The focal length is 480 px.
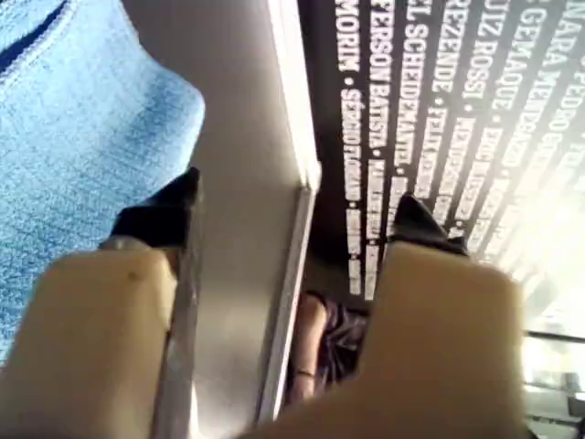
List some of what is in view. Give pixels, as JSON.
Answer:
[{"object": "blue weave", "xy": [74, 155]}]

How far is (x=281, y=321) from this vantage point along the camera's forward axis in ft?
2.039
